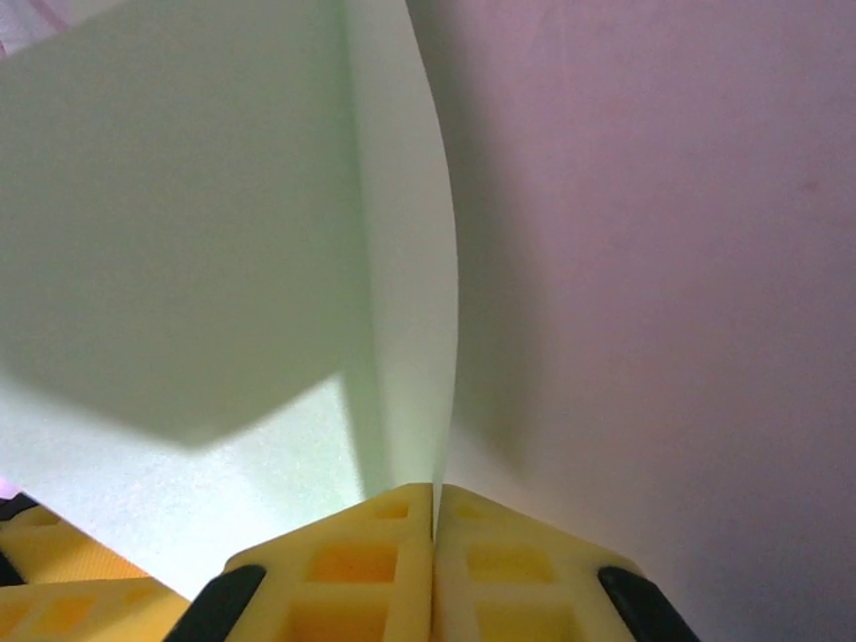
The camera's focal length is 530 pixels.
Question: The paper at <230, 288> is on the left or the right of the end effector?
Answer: left

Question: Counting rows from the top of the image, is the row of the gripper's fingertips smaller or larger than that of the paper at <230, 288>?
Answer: larger

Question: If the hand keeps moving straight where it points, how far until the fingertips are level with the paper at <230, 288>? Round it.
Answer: 0.03 m

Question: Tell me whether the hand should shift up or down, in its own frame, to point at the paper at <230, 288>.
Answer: up

